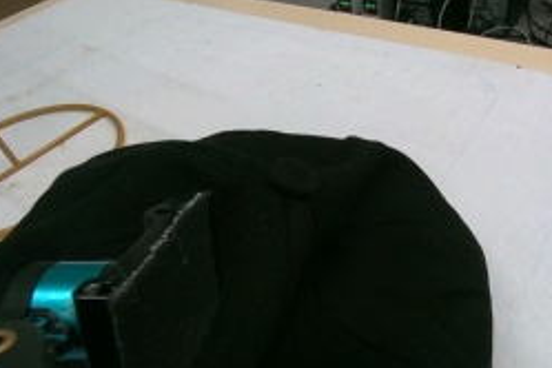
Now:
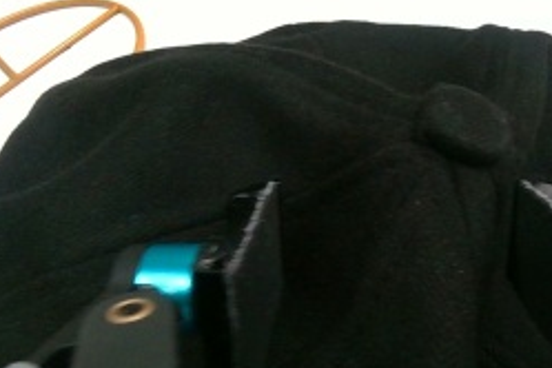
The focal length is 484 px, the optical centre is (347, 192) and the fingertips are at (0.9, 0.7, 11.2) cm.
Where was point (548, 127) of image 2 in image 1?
[370, 190]
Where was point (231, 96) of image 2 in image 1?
[171, 167]
